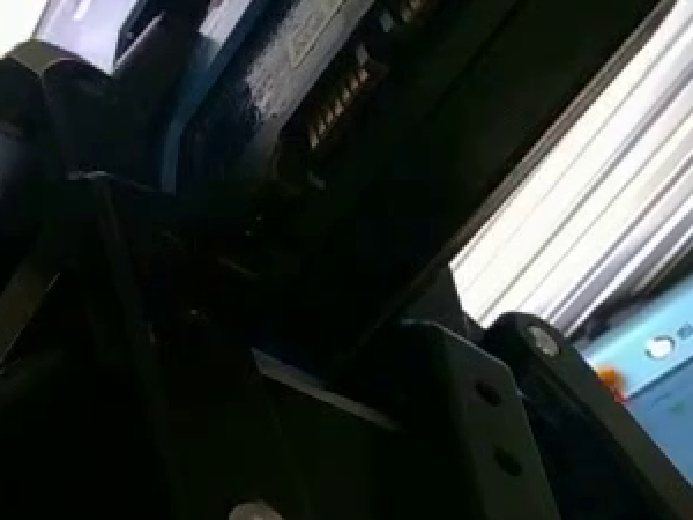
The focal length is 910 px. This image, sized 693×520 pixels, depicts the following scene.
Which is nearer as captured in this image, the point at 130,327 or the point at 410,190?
the point at 130,327

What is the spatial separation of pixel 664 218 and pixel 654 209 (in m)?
0.01

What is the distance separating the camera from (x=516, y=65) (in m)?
0.09

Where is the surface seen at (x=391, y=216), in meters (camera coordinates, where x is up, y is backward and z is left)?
(0.005, -0.099, -0.005)

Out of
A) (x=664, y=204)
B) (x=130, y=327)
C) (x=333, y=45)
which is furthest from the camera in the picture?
(x=664, y=204)

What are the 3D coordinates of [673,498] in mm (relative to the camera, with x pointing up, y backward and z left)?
(-25, -107, -34)

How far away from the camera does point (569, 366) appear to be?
4.82 inches

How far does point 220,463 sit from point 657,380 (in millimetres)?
596

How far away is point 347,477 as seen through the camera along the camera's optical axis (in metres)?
0.09

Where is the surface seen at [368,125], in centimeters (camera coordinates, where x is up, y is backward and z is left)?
(1.4, -9.6, -0.2)

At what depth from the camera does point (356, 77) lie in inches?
3.74

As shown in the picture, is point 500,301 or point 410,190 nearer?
point 410,190

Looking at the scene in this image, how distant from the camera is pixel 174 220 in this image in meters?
0.09

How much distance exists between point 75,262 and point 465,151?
0.04m

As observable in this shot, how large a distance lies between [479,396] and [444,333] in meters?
0.01

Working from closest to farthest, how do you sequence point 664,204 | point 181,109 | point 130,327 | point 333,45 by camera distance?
point 130,327 → point 333,45 → point 181,109 → point 664,204

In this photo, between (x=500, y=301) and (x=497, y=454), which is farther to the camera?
(x=500, y=301)

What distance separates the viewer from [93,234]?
0.09m

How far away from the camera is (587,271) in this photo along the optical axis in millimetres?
617

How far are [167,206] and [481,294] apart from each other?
53.4 cm

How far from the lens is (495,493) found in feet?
0.28

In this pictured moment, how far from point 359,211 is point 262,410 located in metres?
0.03

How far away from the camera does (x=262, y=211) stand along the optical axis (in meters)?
0.10
